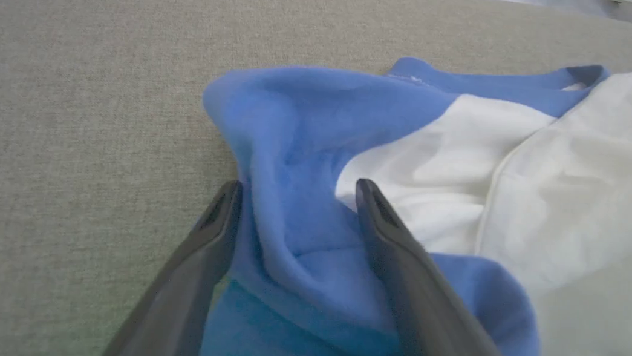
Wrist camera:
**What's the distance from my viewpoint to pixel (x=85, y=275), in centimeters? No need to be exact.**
~10 centimeters

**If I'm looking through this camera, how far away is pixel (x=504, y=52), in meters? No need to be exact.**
~0.20 meters

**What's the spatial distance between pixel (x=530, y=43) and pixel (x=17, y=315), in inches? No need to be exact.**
~13 inches

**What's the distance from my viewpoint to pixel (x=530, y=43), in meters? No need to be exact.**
~0.22 meters

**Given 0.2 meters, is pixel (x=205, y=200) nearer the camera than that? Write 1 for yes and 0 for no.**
1

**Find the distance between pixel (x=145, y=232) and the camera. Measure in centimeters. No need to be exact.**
~11 centimeters

